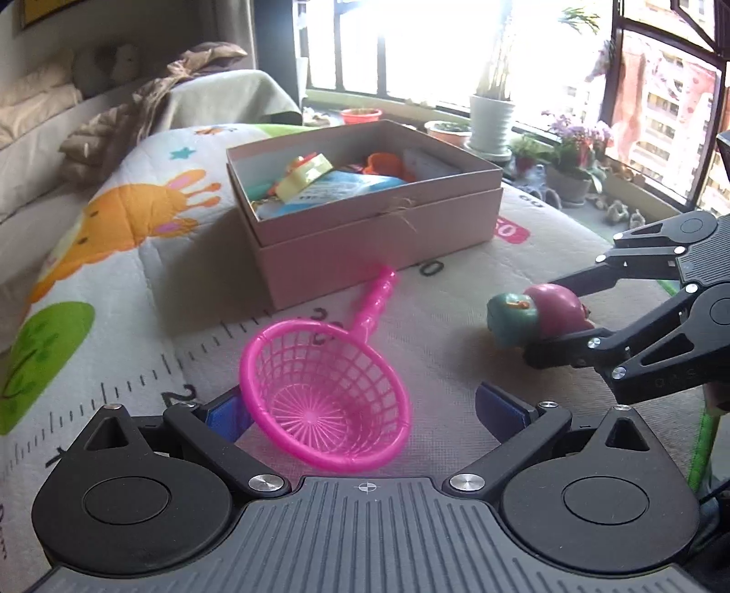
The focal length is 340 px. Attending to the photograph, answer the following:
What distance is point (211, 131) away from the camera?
1.742ft

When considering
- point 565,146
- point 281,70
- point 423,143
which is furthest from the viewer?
point 565,146

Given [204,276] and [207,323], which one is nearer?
[207,323]

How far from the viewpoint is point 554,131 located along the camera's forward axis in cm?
147.4

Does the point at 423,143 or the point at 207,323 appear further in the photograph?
the point at 423,143

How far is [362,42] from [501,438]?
3.513 m

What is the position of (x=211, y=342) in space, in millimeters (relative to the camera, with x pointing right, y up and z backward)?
(-103, -28, -210)

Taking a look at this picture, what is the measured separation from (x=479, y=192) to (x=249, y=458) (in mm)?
246

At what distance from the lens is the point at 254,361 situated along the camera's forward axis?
128 millimetres

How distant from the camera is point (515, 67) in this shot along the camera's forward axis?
1.529 metres

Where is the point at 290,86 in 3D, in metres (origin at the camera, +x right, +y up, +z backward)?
(-0.319, 0.904, -1.213)

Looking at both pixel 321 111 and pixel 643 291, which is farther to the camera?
pixel 321 111

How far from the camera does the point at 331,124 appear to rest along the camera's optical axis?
8.745 feet

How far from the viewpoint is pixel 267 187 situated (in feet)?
1.145

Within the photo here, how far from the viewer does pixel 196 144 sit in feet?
1.595

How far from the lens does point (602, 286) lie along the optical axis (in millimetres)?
187

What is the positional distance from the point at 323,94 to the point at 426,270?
144.21 inches

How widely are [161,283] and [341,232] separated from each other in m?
0.171

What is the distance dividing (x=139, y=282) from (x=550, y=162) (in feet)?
6.296

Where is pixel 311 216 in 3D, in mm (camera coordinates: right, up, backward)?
(-33, 51, -200)

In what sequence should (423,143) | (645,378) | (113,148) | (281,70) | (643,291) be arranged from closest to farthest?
(645,378), (643,291), (423,143), (113,148), (281,70)

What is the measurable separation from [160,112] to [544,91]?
2.064m

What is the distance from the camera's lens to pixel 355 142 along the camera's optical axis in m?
0.372
